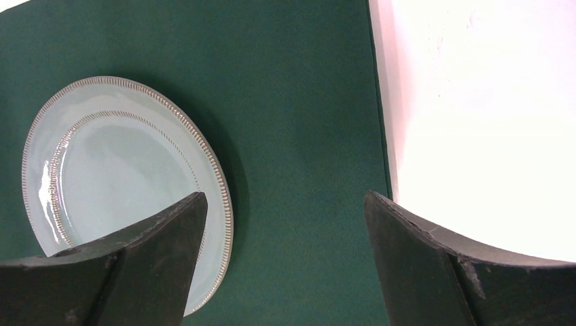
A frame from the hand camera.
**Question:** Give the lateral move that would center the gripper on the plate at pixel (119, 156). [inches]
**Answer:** left: 5.8

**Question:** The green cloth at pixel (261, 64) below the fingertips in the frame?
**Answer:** no

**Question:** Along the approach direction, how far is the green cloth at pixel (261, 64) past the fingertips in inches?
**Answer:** 4.3

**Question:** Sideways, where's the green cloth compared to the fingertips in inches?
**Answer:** left: 0.7

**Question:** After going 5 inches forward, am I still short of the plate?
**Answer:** no

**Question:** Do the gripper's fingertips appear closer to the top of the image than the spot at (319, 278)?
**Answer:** yes

